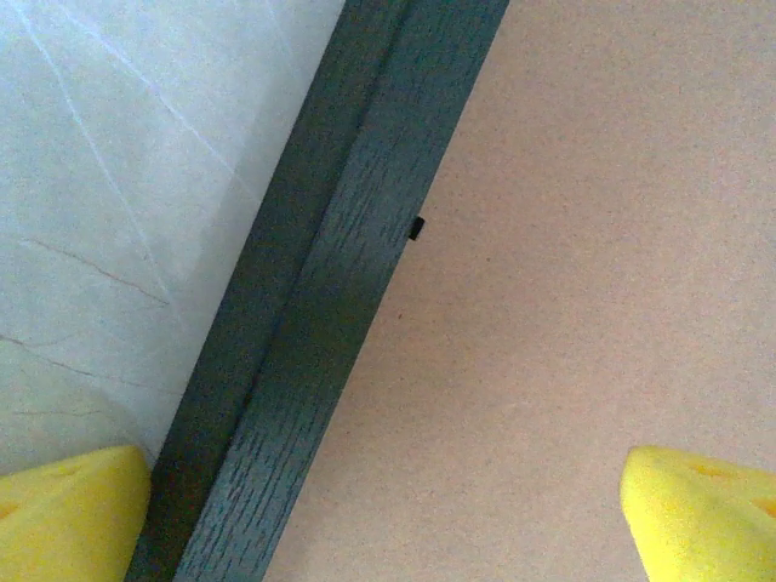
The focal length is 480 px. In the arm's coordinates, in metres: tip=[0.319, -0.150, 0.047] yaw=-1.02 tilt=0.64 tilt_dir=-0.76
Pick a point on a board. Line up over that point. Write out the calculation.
Board: pixel (582, 303)
Where the gripper would land: (317, 411)
Error right in the image ≈ 0.100 m
Error up in the image ≈ 0.009 m
Image right, in the arm's axes = (cos(yaw), sin(yaw)) = (cos(-1.02), sin(-1.02)) = (0.523, -0.852)
Image up, in the arm's axes = (-sin(yaw), cos(yaw)) = (0.852, 0.523)
Move = error right · image right + error up · image up = 0.100 · (0.523, -0.852) + 0.009 · (0.852, 0.523) = (0.060, -0.080) m
New position = tip + move = (0.319, -0.150) + (0.060, -0.080) = (0.379, -0.230) m
Length of the move = √(0.060² + (-0.080)²) = 0.100 m
Lined up already (within 0.02 m)? 0.100 ≥ 0.02, so no
